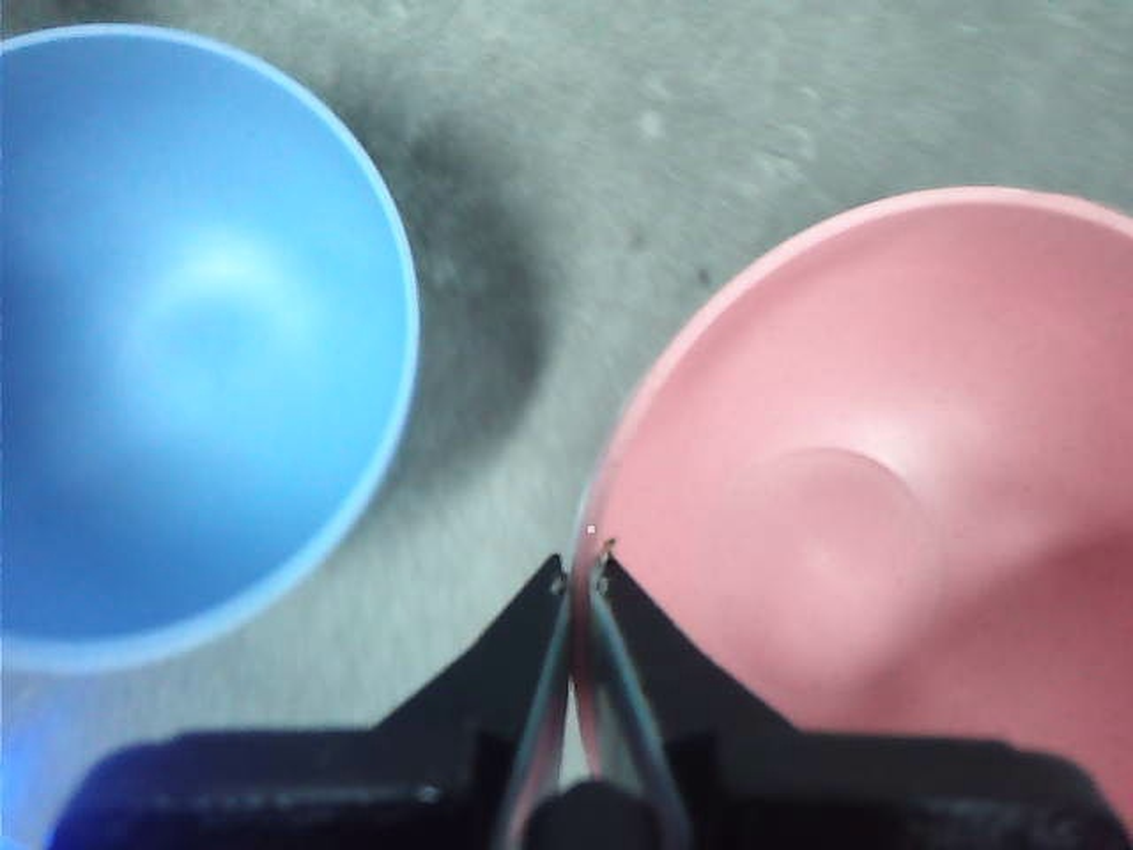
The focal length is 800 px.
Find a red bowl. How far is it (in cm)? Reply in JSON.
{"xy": [884, 496], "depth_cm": 17.8}
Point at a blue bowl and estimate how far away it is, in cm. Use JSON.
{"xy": [184, 339], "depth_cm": 24.5}
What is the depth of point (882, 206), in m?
0.129
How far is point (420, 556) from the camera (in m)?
0.251
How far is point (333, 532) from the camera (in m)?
0.174
